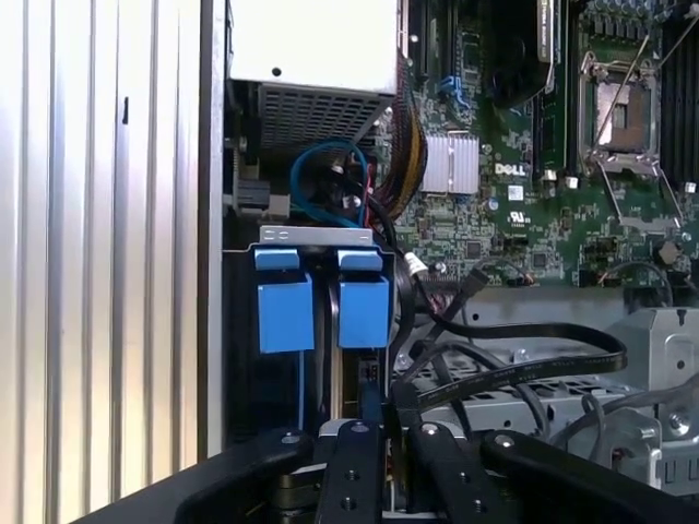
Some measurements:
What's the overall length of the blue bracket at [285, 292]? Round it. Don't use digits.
Four centimetres.
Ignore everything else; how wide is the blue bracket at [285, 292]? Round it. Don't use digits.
Two centimetres.
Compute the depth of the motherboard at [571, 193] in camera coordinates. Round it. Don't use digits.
Thirty-five centimetres.
